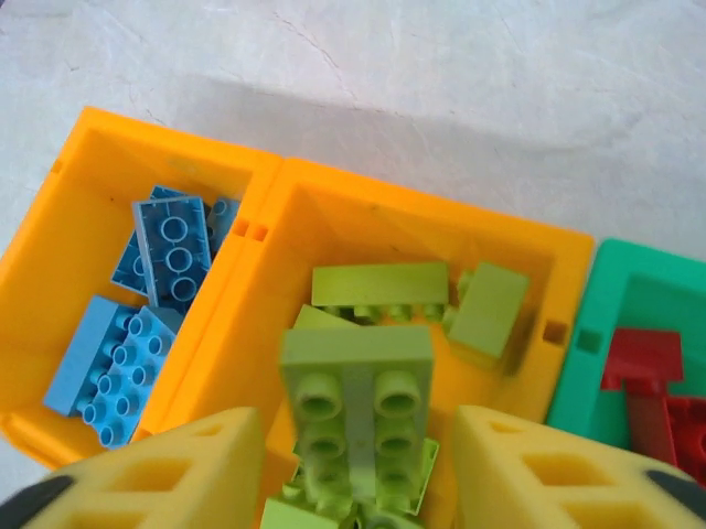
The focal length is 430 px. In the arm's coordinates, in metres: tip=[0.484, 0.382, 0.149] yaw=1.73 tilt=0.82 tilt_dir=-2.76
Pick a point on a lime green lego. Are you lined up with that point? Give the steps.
Lime green lego: at (355, 380)
Where the gripper would land if lowered vertically: (360, 428)
Gap right in the image ≈ 0.002 m
Gap up in the image ≈ 0.010 m
Image right, in the arm's axes = (cos(yaw), sin(yaw)) = (cos(1.73), sin(1.73)) = (-0.159, 0.987)
Image up, in the arm's axes = (-sin(yaw), cos(yaw)) = (-0.987, -0.159)
Move = gap right × image right + gap up × image up = 0.002 × (-0.159, 0.987) + 0.010 × (-0.987, -0.159) = (-0.010, 0.000) m
New position = tip + move = (0.484, 0.382) + (-0.010, 0.000) = (0.474, 0.382) m
Distance to move = √((-0.010)² + 0.000²) = 0.010 m
Lined up (within 0.02 m)? 0.010 < 0.02, so yes
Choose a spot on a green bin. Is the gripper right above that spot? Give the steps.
Green bin: at (629, 277)
Where the gripper would land if lowered vertically: (360, 428)
Gap right in the image ≈ 0.078 m
Gap up in the image ≈ 0.043 m
Image right, in the arm's axes = (cos(yaw), sin(yaw)) = (cos(1.73), sin(1.73)) = (-0.159, 0.987)
Image up, in the arm's axes = (-sin(yaw), cos(yaw)) = (-0.987, -0.159)
Move = gap right × image right + gap up × image up = 0.078 × (-0.159, 0.987) + 0.043 × (-0.987, -0.159) = (-0.055, 0.070) m
New position = tip + move = (0.484, 0.382) + (-0.055, 0.070) = (0.429, 0.452) m
Distance to move = √((-0.055)² + 0.070²) = 0.089 m
Lined up (within 0.02 m)? 0.089 ≥ 0.02, so no
